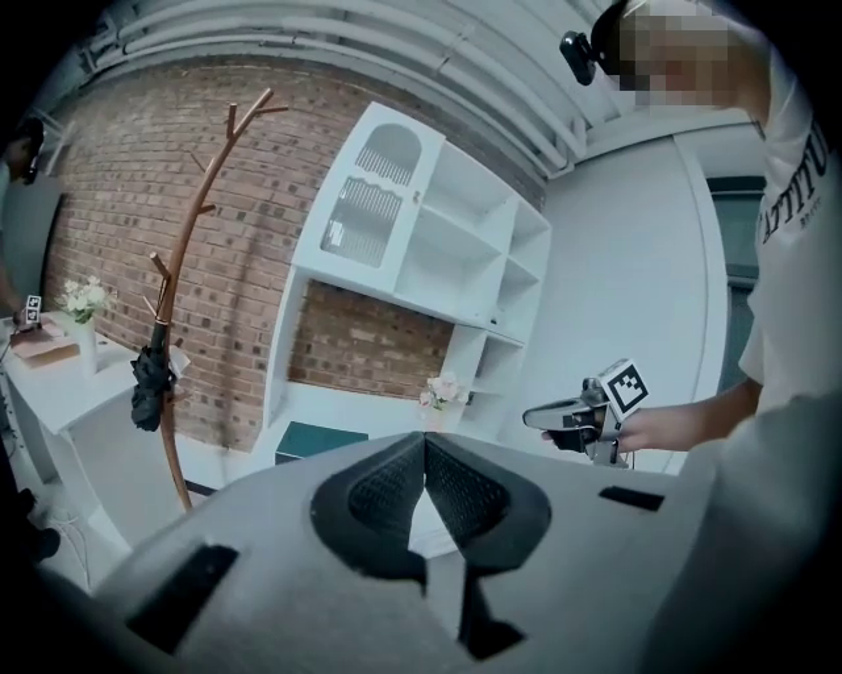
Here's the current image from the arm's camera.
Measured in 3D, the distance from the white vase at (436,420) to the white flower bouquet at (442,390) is 179 millimetres.
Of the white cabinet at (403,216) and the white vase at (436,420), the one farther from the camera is the white vase.
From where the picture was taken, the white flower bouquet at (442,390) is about 724 millimetres away.
